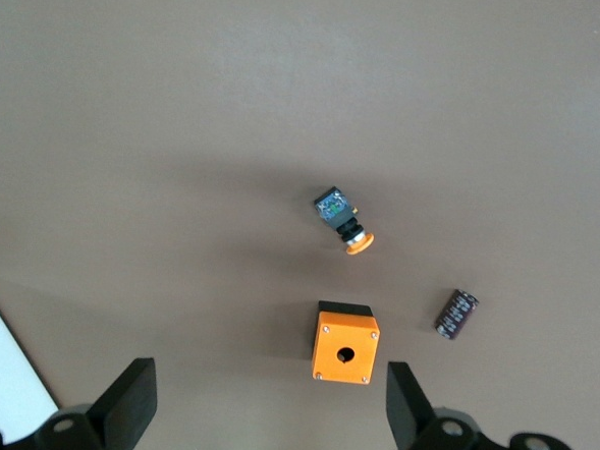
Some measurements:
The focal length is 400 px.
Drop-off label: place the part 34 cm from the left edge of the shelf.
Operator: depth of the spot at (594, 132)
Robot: 468 mm
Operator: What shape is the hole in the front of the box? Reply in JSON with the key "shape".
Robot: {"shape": "round"}
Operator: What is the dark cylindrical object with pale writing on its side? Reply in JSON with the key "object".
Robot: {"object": "capacitor"}
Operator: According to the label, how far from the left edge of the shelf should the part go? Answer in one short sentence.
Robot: The part should go 34 cm from the left edge of the shelf.
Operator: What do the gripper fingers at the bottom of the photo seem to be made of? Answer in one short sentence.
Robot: They seem to be made of black plastic.
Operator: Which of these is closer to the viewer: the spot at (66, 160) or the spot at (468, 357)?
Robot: The spot at (66, 160)
